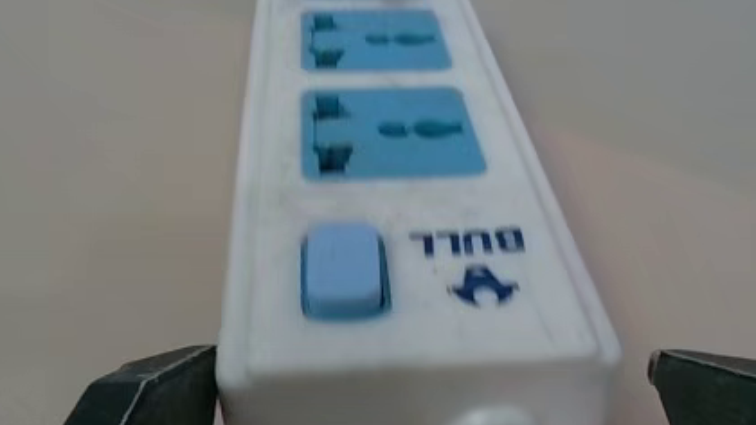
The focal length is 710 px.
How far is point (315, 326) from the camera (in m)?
0.10
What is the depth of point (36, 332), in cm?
14.6
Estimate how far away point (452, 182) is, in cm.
12.7
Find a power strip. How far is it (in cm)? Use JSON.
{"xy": [396, 191], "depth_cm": 12.4}
